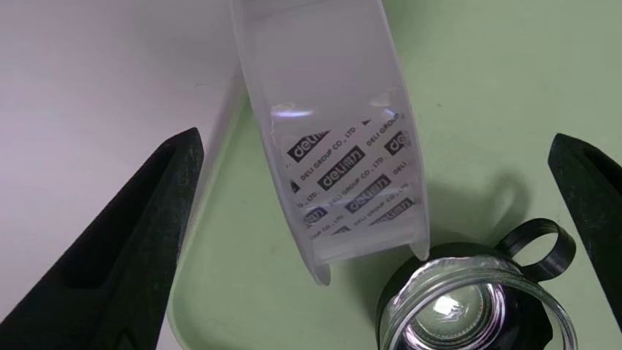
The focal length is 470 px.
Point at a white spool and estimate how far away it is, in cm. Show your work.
Location: (324, 110)
Edges: (259, 131), (407, 90)
Size in the image = √((407 - 259)² + (131 - 90)²) = 154 px
True size ≈ 3.6 cm
Depth = focal length · true size / size in the image = 470 · 3.6 / 154 = 11.0 cm
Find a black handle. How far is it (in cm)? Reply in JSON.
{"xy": [563, 257], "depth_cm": 18.6}
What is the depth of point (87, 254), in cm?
8.0
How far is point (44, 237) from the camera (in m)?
0.214
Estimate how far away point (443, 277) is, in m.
0.180
